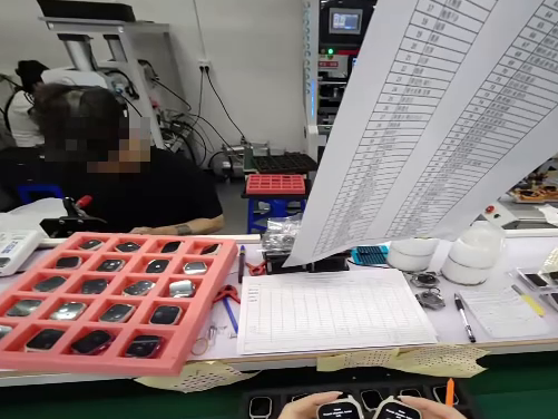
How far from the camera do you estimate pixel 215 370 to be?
481 millimetres

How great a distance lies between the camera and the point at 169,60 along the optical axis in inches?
118.91

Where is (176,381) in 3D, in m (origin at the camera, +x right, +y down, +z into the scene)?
(-0.162, 0.347, 0.507)

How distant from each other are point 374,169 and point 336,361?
15.88 inches

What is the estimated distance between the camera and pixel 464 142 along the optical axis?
26.5 centimetres

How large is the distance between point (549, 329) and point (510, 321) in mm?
64

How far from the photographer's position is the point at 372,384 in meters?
0.60

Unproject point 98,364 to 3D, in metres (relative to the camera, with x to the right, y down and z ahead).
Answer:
(-0.232, 0.259, 0.438)

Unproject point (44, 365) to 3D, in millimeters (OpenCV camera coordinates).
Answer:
(-298, 259, 444)

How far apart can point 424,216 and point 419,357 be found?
33.8cm

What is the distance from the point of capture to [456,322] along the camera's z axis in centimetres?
50.6

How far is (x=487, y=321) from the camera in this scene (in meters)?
0.50

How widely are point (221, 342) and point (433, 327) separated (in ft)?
1.08

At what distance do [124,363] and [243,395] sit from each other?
275 millimetres

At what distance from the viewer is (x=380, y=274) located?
0.65 meters

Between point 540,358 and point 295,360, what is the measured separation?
1.758ft

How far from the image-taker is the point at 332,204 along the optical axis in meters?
0.24

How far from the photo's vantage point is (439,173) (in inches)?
11.19
